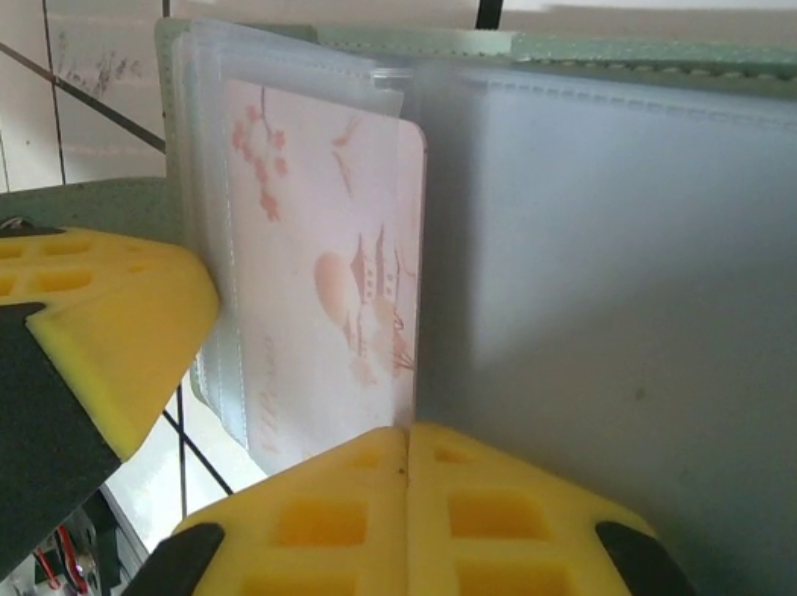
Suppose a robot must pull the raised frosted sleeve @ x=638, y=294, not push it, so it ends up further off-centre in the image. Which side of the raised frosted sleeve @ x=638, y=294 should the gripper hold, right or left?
right
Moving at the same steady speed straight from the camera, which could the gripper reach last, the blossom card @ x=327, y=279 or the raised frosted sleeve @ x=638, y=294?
the blossom card
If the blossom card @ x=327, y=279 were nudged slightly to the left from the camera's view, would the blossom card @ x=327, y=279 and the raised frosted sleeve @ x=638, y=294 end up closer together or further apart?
further apart
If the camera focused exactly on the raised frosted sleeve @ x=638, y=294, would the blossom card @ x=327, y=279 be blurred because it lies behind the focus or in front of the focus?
behind the focus
